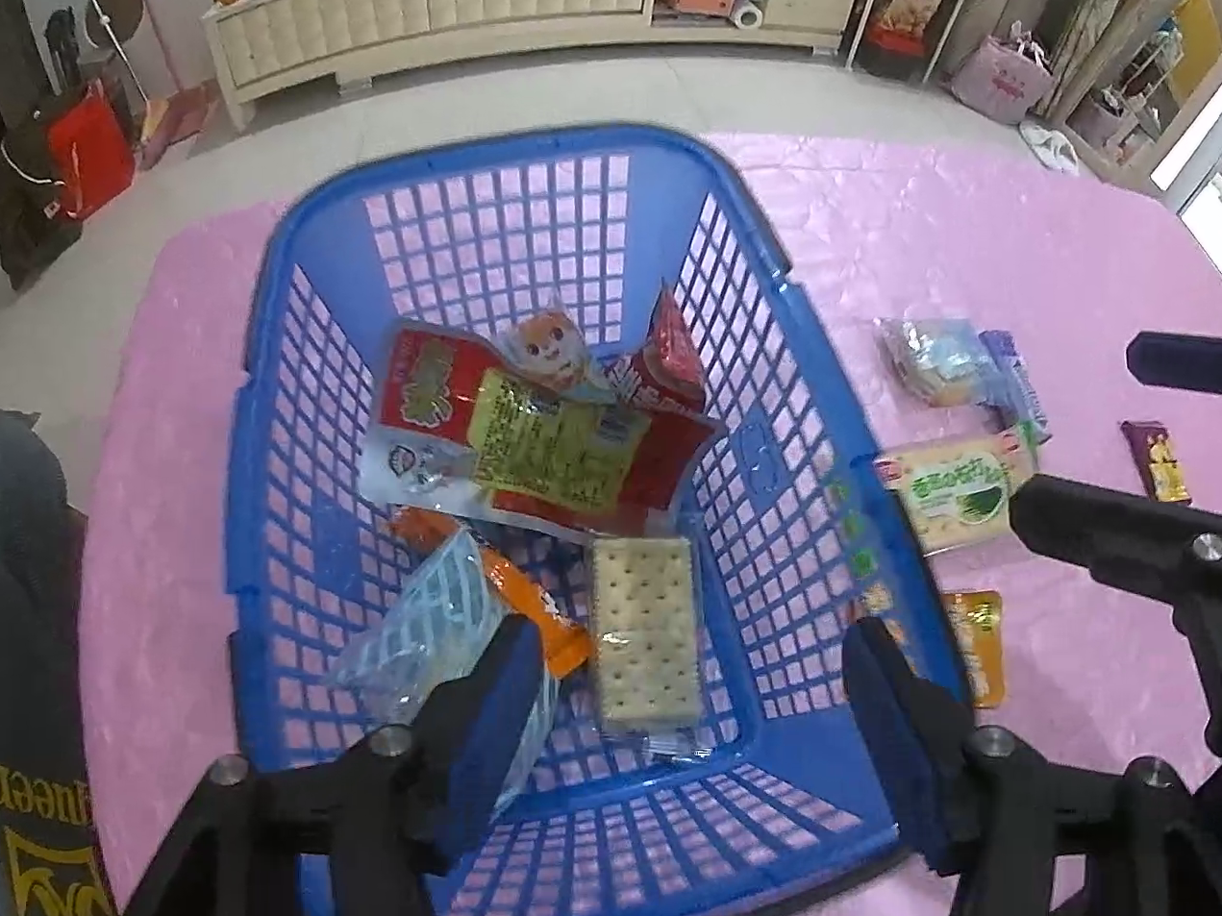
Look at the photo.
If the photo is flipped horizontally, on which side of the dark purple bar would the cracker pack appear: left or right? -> right
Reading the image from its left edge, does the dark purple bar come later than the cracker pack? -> yes
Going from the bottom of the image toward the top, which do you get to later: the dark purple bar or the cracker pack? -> the dark purple bar
